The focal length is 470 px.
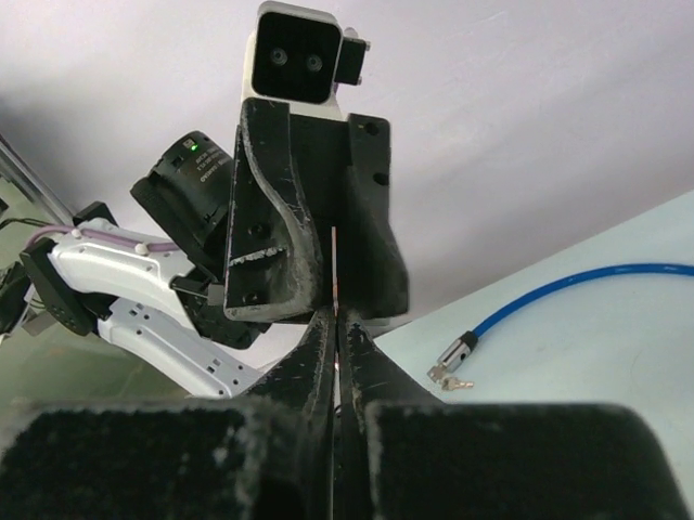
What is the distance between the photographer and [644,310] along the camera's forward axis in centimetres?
52.3

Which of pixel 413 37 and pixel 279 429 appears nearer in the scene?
pixel 279 429

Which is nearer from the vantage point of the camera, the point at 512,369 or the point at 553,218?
the point at 512,369

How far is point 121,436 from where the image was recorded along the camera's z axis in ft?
0.11

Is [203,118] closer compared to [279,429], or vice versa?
[279,429]

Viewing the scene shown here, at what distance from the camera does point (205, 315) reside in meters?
0.34

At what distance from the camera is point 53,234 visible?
440mm

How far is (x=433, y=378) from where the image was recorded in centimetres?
60.6

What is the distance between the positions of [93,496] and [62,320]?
54.3cm

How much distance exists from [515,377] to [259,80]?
1.489 feet

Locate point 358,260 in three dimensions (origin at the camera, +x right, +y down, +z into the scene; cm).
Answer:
(0.4, 0.0, 18.3)

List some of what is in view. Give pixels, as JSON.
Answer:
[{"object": "key", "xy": [334, 255]}]

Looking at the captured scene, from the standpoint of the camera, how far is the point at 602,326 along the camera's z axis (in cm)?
53.6

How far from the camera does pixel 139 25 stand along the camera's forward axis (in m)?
0.62

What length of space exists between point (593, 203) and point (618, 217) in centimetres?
5.0

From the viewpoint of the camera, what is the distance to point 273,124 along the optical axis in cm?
20.5

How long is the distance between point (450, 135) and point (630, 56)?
25.2cm

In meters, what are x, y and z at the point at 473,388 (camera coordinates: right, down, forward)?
(0.153, 0.156, 0.567)
